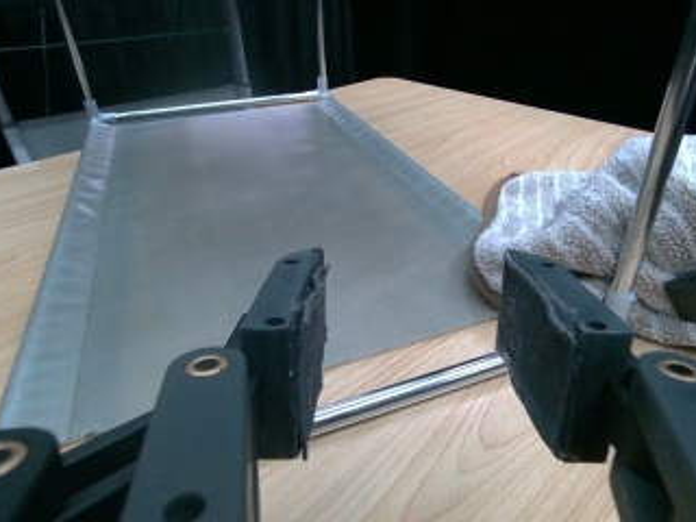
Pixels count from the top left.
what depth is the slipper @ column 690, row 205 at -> It's about 7.9 inches away.
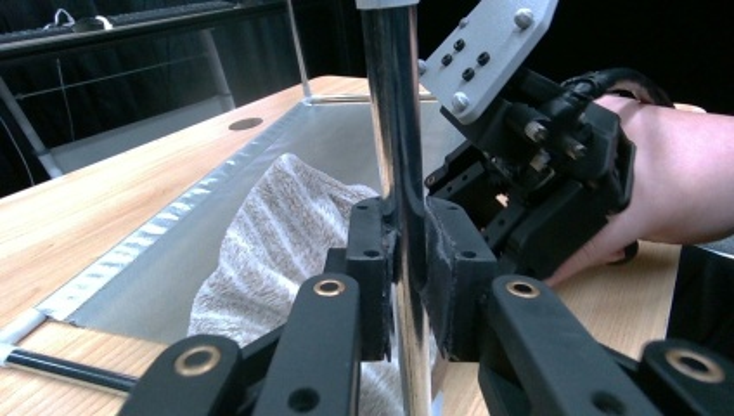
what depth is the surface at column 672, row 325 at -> It's about 7.8 inches away.
